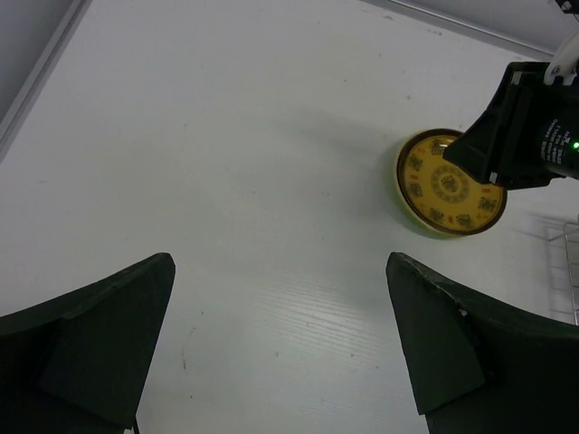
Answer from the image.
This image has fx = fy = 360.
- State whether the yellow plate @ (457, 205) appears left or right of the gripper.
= right
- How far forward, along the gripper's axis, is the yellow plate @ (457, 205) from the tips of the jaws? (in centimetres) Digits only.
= 22.2
